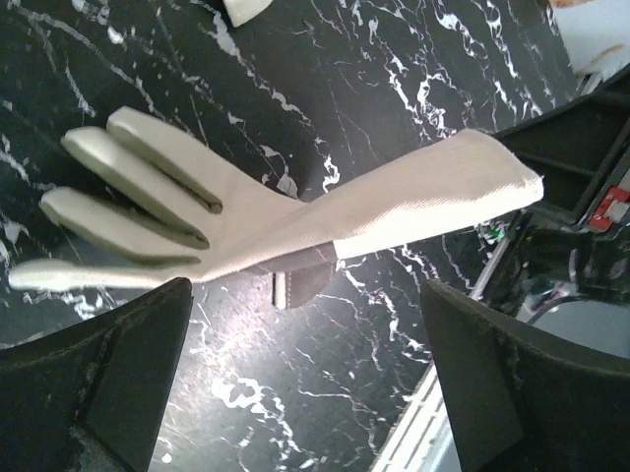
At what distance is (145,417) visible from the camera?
109 mm

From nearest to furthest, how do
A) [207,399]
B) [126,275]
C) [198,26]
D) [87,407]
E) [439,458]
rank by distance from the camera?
[87,407] → [126,275] → [198,26] → [207,399] → [439,458]

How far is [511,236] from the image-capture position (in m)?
0.471

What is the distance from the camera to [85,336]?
8.8cm

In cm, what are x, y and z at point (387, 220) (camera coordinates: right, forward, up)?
(3.1, 15.2, 0.7)

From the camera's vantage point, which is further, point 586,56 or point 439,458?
point 586,56

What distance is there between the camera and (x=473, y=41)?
0.398 metres

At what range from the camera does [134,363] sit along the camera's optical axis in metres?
0.102

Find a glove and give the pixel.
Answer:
(394, 206)

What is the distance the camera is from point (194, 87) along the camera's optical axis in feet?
0.821

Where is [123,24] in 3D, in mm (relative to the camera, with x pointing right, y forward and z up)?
(-108, 225, 127)

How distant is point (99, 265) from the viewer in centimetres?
23.0

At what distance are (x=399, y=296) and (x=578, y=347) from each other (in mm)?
293

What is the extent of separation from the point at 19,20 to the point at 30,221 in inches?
4.14

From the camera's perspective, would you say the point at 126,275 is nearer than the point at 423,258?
Yes

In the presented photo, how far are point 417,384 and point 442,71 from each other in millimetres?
319

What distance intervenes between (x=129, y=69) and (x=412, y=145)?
24.6 centimetres

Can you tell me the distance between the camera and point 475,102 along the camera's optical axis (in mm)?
409
